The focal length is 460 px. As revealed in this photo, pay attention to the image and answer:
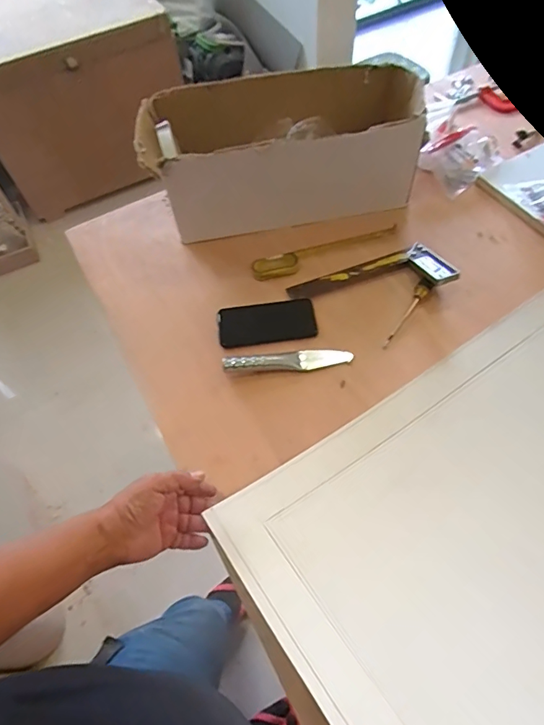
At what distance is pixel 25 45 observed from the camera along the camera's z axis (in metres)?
1.676

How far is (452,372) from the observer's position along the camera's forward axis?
69.8 cm

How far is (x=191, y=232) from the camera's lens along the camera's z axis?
849mm

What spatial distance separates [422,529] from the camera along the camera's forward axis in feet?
1.907

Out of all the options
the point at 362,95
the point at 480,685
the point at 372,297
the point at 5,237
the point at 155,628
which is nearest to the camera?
the point at 480,685

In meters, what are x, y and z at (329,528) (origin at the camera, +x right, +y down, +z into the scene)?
(0.074, 0.213, 0.588)

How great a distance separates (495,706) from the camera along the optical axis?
465 mm

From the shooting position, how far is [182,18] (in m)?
2.047

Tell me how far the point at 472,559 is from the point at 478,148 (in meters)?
0.779

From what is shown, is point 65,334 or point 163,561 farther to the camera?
point 65,334

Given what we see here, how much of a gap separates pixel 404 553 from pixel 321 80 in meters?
0.824

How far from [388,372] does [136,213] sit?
23.45 inches

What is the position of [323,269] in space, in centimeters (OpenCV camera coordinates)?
(9.0, -16.4, 81.0)

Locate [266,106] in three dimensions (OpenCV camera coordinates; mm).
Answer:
(-10, -489, 873)

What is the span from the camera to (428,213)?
87.1 cm

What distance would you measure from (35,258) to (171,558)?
4.387 feet

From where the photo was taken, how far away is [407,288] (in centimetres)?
77.4

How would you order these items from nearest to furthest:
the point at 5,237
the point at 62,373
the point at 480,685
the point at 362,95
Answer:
the point at 480,685 < the point at 362,95 < the point at 62,373 < the point at 5,237

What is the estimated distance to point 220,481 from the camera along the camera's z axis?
0.614 metres

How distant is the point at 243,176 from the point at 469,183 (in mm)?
459

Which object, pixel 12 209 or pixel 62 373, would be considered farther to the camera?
pixel 12 209

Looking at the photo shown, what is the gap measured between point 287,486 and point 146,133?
0.635m

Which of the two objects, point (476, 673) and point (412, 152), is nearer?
point (476, 673)
